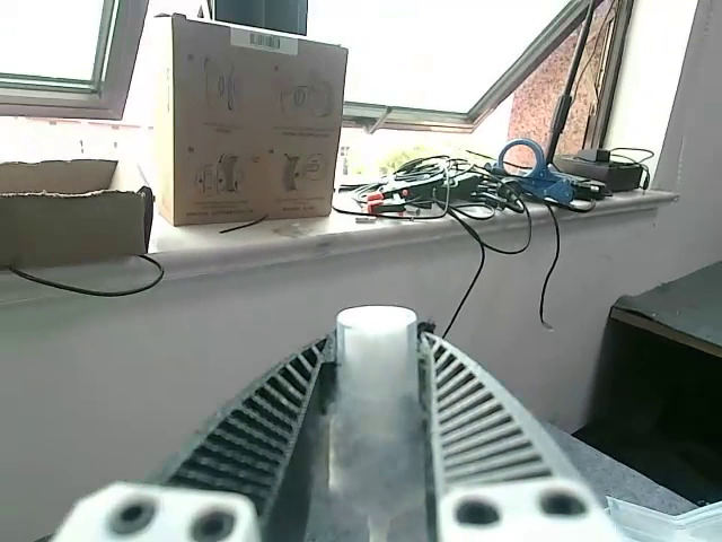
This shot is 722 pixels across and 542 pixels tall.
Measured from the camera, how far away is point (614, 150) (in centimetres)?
119.4

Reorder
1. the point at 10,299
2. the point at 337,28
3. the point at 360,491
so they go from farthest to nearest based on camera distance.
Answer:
the point at 337,28 > the point at 10,299 > the point at 360,491

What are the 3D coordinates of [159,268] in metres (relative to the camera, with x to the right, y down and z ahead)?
(-0.159, -0.002, 0.404)

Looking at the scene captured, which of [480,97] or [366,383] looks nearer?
[366,383]

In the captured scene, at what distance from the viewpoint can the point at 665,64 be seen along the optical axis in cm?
108.4

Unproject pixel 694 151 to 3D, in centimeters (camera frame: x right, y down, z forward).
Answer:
(77.6, -27.7, 118.6)

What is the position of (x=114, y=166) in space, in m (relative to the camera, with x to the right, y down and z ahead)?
(-0.212, -0.090, 0.439)

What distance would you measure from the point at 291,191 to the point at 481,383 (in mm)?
452

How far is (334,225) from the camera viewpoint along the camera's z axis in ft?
1.81

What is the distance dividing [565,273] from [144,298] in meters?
0.75

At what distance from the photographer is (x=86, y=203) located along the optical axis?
344 mm

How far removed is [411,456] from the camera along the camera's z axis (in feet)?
0.41

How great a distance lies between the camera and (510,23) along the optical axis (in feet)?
3.58

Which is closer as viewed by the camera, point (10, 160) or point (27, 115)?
point (10, 160)

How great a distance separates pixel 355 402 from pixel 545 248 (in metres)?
0.80

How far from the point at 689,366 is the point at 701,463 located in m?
0.24

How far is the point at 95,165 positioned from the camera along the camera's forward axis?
436mm

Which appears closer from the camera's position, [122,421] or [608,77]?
[122,421]

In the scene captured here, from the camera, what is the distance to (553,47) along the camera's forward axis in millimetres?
1115

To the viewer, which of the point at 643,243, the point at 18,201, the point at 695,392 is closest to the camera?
the point at 18,201

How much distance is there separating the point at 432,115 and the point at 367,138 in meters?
0.16

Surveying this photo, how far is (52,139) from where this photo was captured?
75.0 centimetres

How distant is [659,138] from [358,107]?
66.3 centimetres
